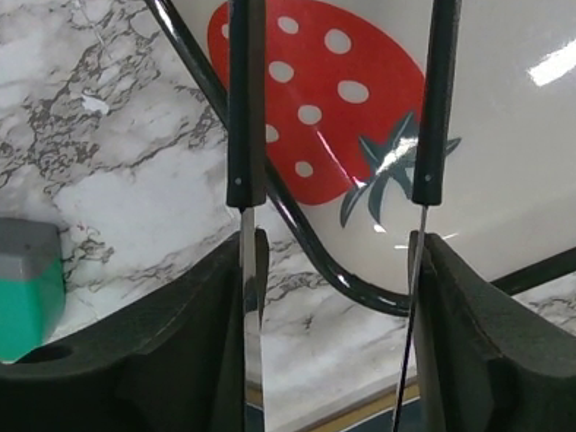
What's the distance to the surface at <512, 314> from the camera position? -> I'd estimate 0.087 m.
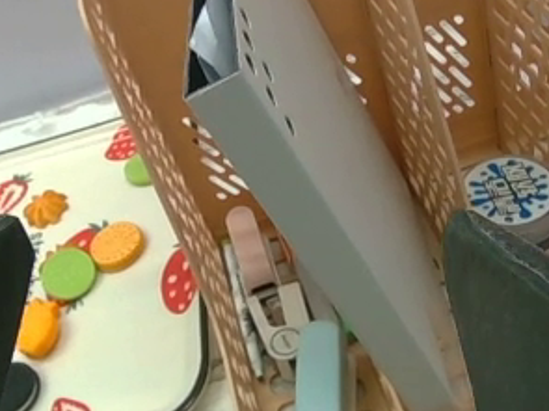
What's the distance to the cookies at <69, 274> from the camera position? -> I'd estimate 0.610 m.
